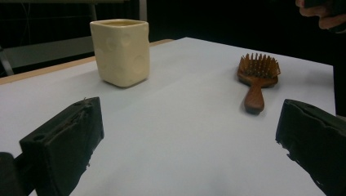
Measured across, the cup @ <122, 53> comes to 9.8 centimetres.
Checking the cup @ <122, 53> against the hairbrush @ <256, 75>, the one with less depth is the cup.
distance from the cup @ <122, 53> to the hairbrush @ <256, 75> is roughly 27.1 centimetres
